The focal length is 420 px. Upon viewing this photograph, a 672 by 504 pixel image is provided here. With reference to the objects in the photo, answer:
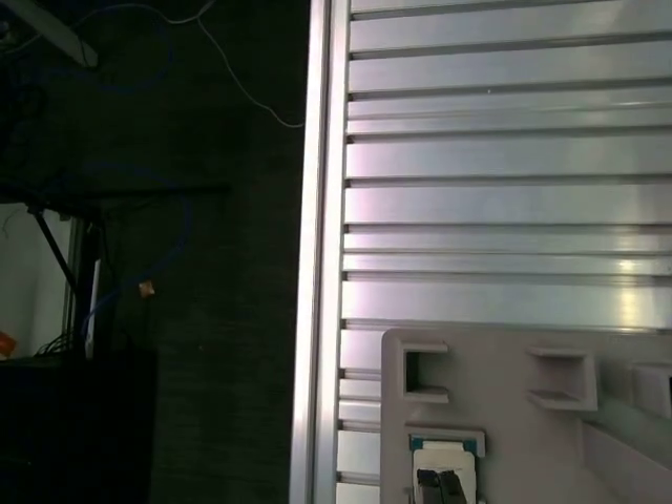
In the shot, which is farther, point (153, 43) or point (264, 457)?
point (153, 43)

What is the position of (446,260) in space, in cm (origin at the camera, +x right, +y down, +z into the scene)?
(8.9, 0.3, 33.4)

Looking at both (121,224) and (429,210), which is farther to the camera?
(121,224)

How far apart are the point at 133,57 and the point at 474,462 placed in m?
1.449

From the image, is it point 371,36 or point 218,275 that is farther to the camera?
point 218,275

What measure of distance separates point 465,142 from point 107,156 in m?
1.244

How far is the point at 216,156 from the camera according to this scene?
1229 mm

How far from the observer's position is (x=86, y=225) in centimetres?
124.6

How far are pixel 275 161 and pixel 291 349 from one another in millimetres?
539

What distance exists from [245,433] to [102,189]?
0.839m

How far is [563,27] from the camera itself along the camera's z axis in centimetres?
33.9

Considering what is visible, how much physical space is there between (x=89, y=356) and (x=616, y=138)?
1.267 metres

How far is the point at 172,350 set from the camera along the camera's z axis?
1192 millimetres

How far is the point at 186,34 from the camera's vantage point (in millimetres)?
1274

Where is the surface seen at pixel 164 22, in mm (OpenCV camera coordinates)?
(-539, -734, 1285)

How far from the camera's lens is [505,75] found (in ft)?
1.119

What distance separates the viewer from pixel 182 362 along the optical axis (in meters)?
1.185

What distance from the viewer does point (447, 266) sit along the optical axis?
1.096ft

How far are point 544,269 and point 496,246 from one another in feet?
0.136

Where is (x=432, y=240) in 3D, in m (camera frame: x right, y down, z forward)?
(0.077, -0.013, 0.337)

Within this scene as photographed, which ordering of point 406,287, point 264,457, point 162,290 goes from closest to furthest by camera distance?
1. point 406,287
2. point 264,457
3. point 162,290

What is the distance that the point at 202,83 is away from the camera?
125.4 centimetres

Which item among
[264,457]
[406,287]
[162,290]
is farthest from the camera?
[162,290]
